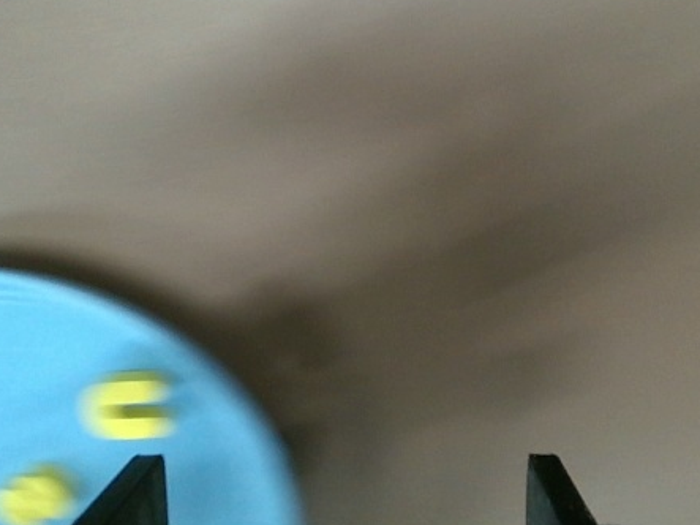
<question>Estimate the straight-line distance from the gripper tips to the blue plate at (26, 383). Report lengths in inches.</question>
<answer>4.8 in</answer>
